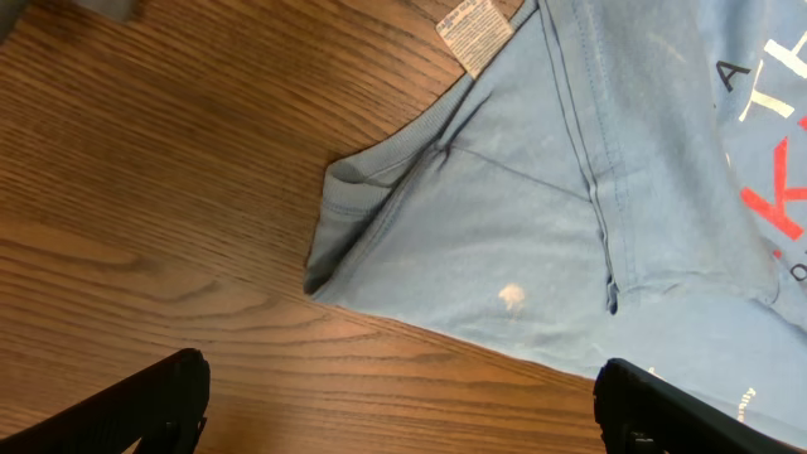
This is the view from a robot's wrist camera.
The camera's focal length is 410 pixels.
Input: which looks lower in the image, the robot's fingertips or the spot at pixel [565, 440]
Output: the spot at pixel [565, 440]
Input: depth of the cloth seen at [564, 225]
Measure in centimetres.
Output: approximately 22 centimetres
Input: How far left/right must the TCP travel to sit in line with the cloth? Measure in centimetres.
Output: right: 9 centimetres
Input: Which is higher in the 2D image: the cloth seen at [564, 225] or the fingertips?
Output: the cloth seen at [564, 225]
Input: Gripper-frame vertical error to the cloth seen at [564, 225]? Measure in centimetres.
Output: down: 2 centimetres
